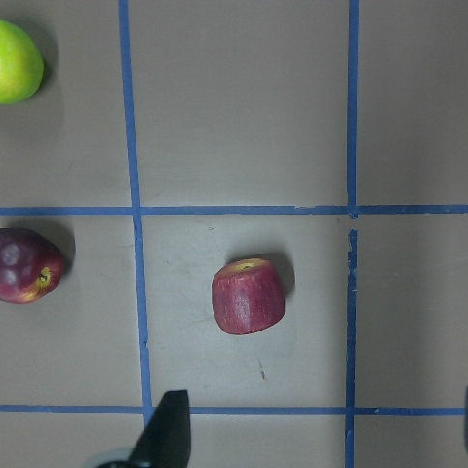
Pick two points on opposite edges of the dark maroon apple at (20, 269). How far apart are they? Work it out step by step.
Physical size ≈ 7.7 cm
Edges: (20, 228), (20, 303)
Apparent size = 303 − 228 = 75 px
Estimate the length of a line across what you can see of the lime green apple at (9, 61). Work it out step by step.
Physical size ≈ 7.6 cm
Edges: (9, 22), (9, 103)
Apparent size = 103 − 22 = 81 px
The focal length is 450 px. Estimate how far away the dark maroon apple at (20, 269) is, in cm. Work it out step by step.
Depth = focal length × physical size / apparent size = 450 × 7.7 / 75 = 46.2 cm
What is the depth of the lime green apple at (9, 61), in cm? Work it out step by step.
Depth = focal length × physical size / apparent size = 450 × 7.6 / 81 = 42.2 cm
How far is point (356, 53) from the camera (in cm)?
47.0
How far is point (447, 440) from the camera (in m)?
0.535
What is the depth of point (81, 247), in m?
0.510
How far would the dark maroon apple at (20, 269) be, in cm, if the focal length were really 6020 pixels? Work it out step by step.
Depth = focal length × physical size / apparent size = 6020 × 7.7 / 75 = 618.1 cm
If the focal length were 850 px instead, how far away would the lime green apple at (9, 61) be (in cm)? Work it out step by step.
Depth = focal length × physical size / apparent size = 850 × 7.6 / 81 = 79.8 cm
